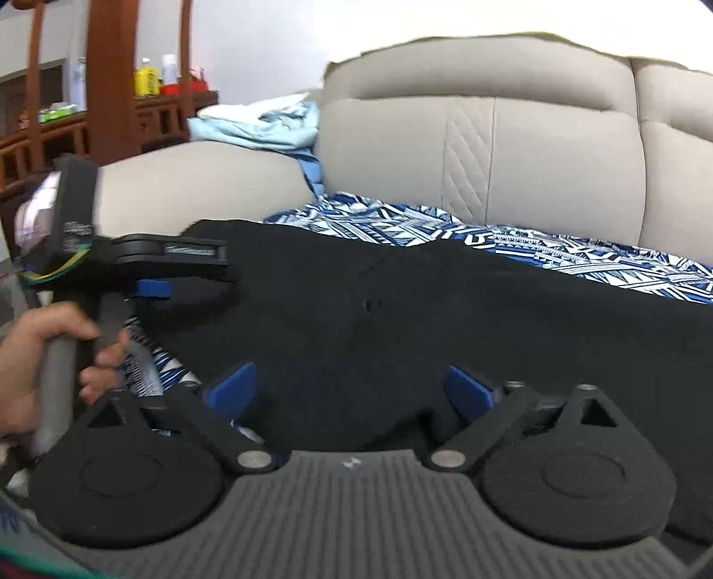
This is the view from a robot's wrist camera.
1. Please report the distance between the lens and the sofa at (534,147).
0.45 m
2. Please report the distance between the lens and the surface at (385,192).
0.61 m
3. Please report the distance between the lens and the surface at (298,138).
0.66 m
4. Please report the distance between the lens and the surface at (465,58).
0.49 m
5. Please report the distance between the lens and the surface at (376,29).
0.63 m
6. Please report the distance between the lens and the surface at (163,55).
1.01 m
